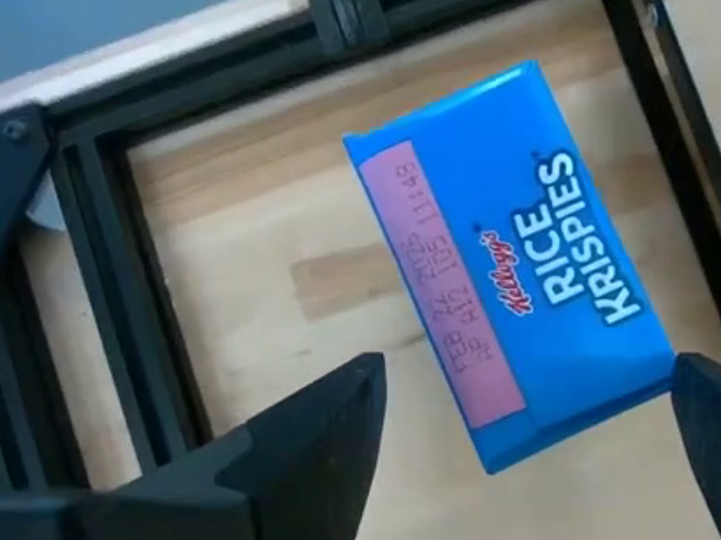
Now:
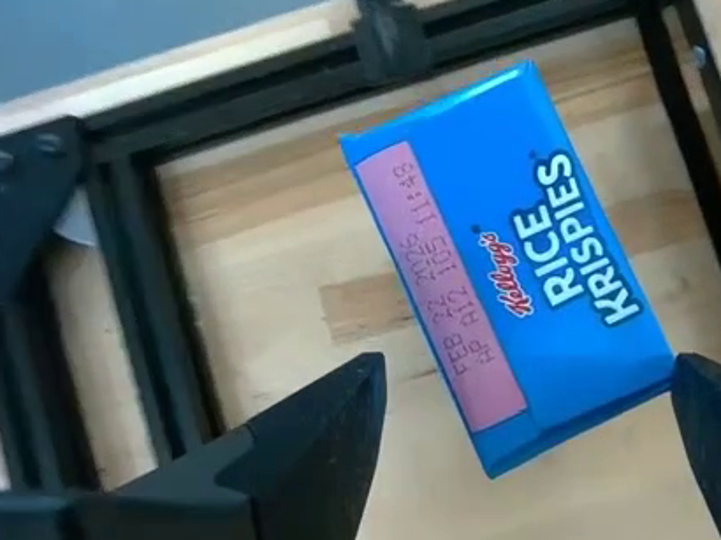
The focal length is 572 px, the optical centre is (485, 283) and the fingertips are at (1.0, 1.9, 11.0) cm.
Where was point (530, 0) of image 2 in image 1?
out of view
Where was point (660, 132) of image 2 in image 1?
[623, 97]
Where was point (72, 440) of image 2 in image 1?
[51, 417]
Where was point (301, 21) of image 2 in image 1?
[260, 1]
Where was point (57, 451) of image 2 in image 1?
[34, 430]
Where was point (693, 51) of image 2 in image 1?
[651, 14]
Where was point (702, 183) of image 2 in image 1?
[668, 150]
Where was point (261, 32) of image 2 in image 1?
[221, 14]
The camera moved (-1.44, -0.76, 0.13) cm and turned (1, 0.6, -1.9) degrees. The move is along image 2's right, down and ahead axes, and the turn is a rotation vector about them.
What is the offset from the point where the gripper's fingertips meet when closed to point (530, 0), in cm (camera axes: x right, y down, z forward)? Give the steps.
Same point in image 1: out of view, so can't triangulate
Estimated depth ≈ 21.4 cm
Right of the camera = (x − centre x) × depth ÷ focal length = (530 − 485) × 21.4 ÷ 572 = 1.7 cm
Down from the camera = (y − centre y) × depth ÷ focal length = (0 − 283) × 21.4 ÷ 572 = -10.6 cm
From the fingertips = (right, down, depth) − fingertips = (1.7, -10.6, 21.4) − (1.0, 1.9, 11.0) = (0.7, -12.5, 10.4) cm
Between the fingers? no
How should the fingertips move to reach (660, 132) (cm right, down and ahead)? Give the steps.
Same point in image 1: (623, 97)
Lens distortion: small
Without the rotation = (623, 97) rotated by (-1, -0.6, 1.9) degrees = (622, 113)
Shift in x = 622 − 660 = -38 px
Pixels from centre = 622 − 485 = 137 px
Depth = (focal length × move right − pixels from centre × move ahead) ÷ shift = (572 × (-1.44) − 137 × 0.13) ÷ (-38) = (-823.68 − 17.81) ÷ (-38) = -841.49 ÷ (-38) = 22.1 cm
Right of the camera = (x − centre x) × depth ÷ focal length = (660 − 485) × 22.1 ÷ 572 = 6.8 cm
Down from the camera = (y − centre y) × depth ÷ focal length = (132 − 283) × 22.1 ÷ 572 = -5.8 cm
From the fingertips = (right, down, depth) − fingertips = (6.8, -5.8, 22.1) − (1.0, 1.9, 11.0) = (5.8, -7.7, 11.1) cm
Between the fingers? no
